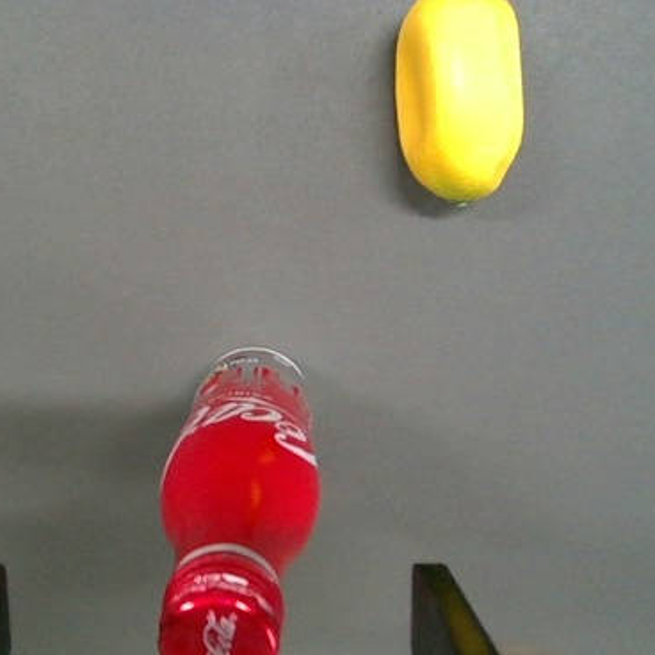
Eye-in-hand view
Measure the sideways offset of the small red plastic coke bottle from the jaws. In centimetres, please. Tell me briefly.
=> From here, 0.9 cm right.
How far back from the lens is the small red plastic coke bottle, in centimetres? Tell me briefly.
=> About 19.2 cm.
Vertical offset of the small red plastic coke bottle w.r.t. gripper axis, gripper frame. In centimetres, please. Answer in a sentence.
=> I'd say 1.1 cm up.
